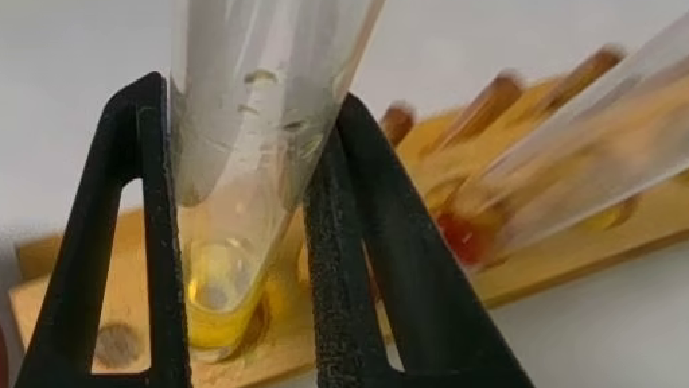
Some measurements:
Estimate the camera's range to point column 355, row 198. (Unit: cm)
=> Point column 355, row 198 sits about 11.1 cm away.
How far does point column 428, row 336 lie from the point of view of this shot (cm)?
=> About 9.1 cm from the camera.
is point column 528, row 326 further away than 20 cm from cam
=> yes
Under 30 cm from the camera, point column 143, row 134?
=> yes
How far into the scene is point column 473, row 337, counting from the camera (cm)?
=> Roughly 9.0 cm from the viewpoint.
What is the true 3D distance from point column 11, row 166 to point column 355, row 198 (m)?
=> Straight line: 0.201 m.
